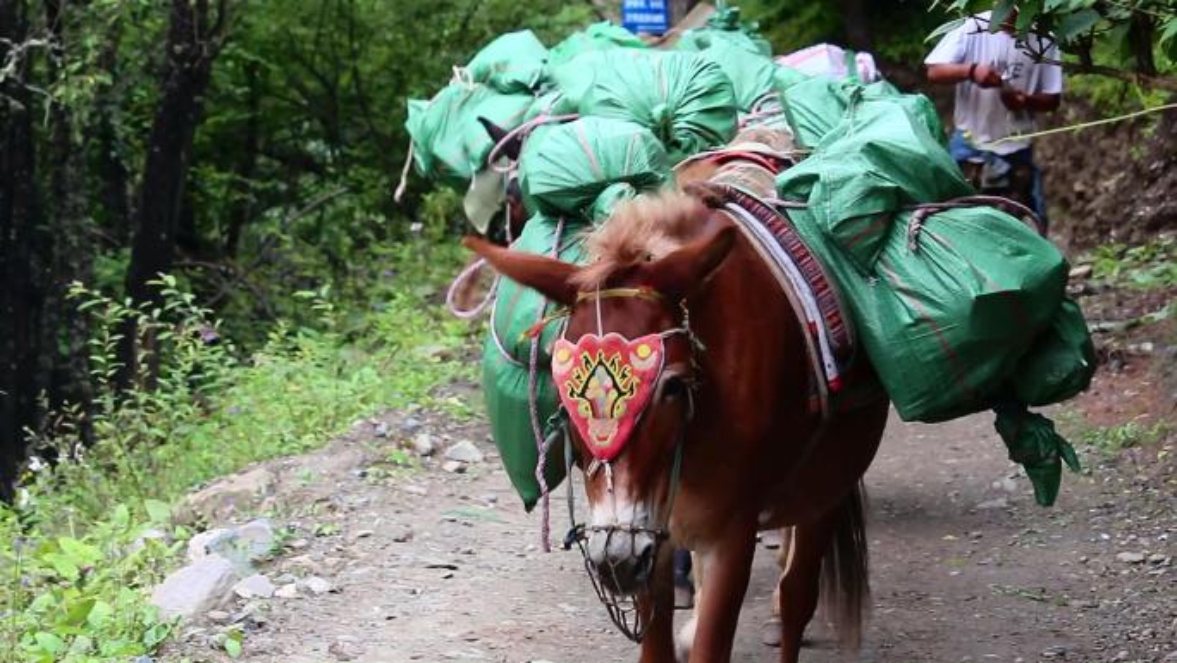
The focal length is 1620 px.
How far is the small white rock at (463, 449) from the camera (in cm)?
895.3
